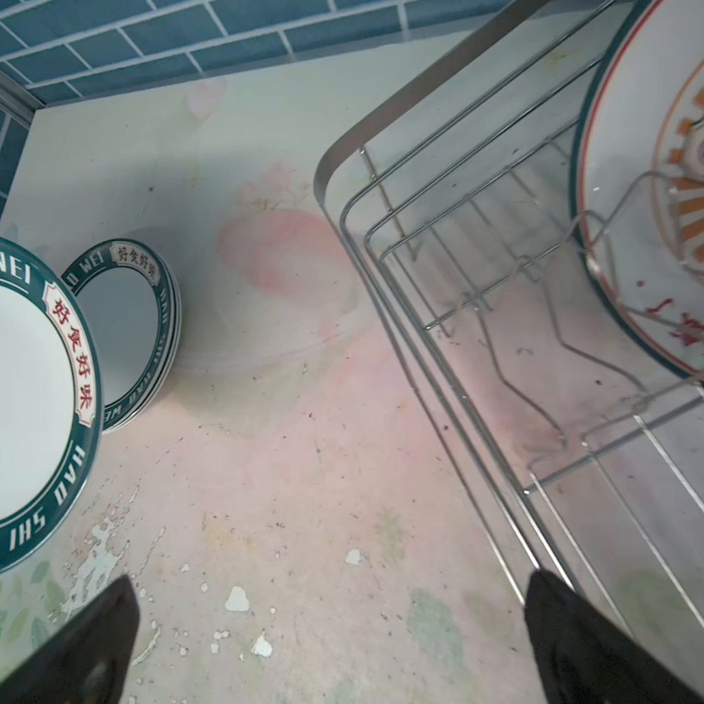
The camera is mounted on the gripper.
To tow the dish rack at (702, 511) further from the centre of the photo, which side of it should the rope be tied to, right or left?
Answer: Right.
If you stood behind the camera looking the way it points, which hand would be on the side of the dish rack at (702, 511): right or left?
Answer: Right.
